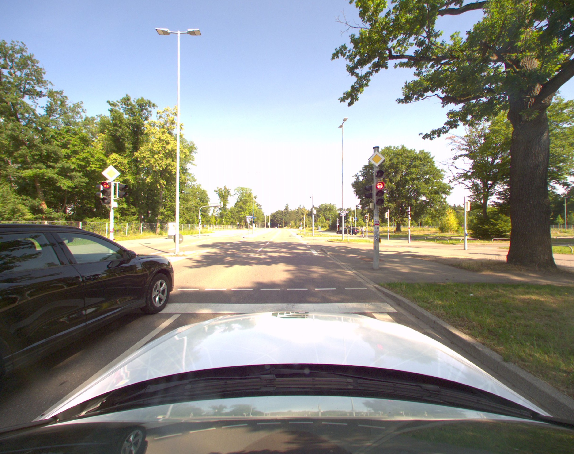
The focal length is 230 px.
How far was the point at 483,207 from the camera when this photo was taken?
24.1 m

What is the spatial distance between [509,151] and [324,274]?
7.33 m

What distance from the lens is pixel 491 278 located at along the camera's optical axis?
20.7ft

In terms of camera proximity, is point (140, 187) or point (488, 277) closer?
point (488, 277)

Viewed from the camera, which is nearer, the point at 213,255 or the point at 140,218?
the point at 213,255

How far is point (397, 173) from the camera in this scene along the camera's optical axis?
45899mm

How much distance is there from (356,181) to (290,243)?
40319 mm

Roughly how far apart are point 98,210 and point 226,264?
32277 mm

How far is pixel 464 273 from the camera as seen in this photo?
696 centimetres

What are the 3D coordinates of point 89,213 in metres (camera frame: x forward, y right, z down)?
(31.02, -27.01, -1.79)

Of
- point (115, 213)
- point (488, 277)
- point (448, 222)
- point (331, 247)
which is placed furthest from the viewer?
point (448, 222)

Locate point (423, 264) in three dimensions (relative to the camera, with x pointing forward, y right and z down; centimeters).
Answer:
(861, 515, 139)

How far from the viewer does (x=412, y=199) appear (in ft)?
152

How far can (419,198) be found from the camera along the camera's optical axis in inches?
1805

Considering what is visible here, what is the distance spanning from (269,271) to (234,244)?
1384 cm

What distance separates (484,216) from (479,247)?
9.15m

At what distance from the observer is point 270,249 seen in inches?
604

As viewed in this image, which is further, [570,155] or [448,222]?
[448,222]

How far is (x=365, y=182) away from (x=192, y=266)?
47.5 meters

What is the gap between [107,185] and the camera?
1196 inches

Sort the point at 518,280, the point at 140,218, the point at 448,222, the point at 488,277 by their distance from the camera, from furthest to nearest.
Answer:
the point at 448,222 → the point at 140,218 → the point at 488,277 → the point at 518,280

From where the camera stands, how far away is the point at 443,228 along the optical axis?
45.8 meters

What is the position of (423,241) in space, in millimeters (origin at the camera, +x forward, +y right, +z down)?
(23055, 13808, 1482)
